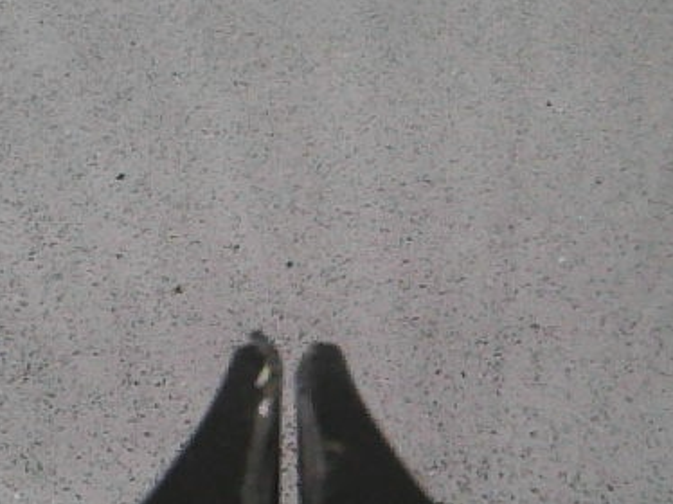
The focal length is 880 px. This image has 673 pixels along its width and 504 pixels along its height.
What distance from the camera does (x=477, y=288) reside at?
44.6cm

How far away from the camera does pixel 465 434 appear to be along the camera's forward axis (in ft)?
1.326

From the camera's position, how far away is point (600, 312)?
1.420 feet

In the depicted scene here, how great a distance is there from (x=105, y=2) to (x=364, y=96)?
218 millimetres

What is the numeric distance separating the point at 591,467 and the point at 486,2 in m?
0.310

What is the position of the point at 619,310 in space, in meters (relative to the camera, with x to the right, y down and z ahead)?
(0.133, 0.027, 0.433)

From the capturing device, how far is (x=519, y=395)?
412mm

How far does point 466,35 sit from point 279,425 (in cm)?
49.3

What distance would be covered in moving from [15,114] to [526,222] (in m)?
0.326

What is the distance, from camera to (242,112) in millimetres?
535

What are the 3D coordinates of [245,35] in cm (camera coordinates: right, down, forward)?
(-6.1, -14.5, 57.7)

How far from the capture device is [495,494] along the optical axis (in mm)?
388

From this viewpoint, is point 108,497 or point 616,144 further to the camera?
point 616,144

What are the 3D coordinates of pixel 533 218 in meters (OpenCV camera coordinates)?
(0.102, -0.018, 0.468)

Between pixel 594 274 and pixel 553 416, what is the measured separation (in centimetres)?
7.9

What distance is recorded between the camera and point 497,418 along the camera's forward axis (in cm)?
40.7

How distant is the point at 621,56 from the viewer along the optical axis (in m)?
0.529

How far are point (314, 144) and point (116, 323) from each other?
153 mm

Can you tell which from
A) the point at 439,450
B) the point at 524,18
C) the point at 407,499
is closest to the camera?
the point at 407,499

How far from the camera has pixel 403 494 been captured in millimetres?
82

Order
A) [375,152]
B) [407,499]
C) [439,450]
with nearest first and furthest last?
[407,499] < [439,450] < [375,152]

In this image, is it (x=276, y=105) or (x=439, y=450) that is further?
(x=276, y=105)

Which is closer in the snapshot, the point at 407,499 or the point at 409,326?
the point at 407,499
